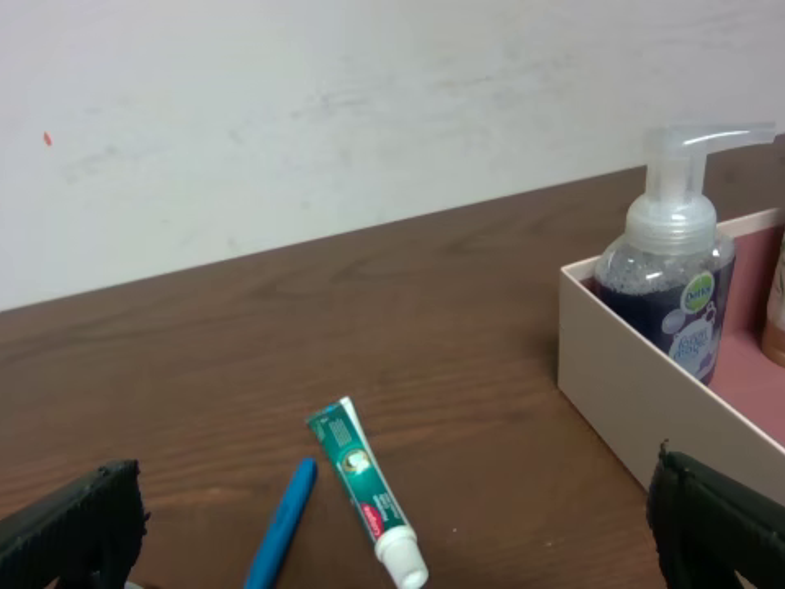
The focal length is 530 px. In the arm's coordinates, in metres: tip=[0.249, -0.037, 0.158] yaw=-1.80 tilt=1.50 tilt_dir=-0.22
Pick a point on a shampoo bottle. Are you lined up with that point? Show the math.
Shampoo bottle: at (666, 264)
Where the gripper would land if it went straight down: below the image
Offset right in the image ≈ 0.136 m
Offset up in the image ≈ 0.171 m
Image right, in the arm's axes = (cos(yaw), sin(yaw)) = (cos(-1.80), sin(-1.80)) = (-0.227, -0.974)
Image up, in the arm's axes = (-sin(yaw), cos(yaw)) = (0.974, -0.227)
Move = offset right × image right + offset up × image up = 0.136 × (-0.227, -0.974) + 0.171 × (0.974, -0.227) = (0.136, -0.171) m
Target = tip + move = (0.249, -0.037) + (0.136, -0.171) = (0.385, -0.208) m
Length of the move = √(0.136² + (-0.171)²) = 0.218 m
Lined up (within 0.02 m)? 0.218 ≥ 0.02, so no
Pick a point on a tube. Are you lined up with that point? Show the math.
Tube: at (336, 426)
Where the gripper would land if it went straight down: below the image
Offset right in the image ≈ -0.050 m
Offset up in the image ≈ 0.182 m
Image right, in the arm's axes = (cos(yaw), sin(yaw)) = (cos(-1.80), sin(-1.80)) = (-0.227, -0.974)
Image up, in the arm's axes = (-sin(yaw), cos(yaw)) = (0.974, -0.227)
Move = offset right × image right + offset up × image up = -0.050 × (-0.227, -0.974) + 0.182 × (0.974, -0.227) = (0.189, 0.007) m
Target = tip + move = (0.249, -0.037) + (0.189, 0.007) = (0.438, -0.030) m
Length of the move = √(0.189² + 0.007²) = 0.189 m
Lined up (within 0.02 m)? 0.189 ≥ 0.02, so no
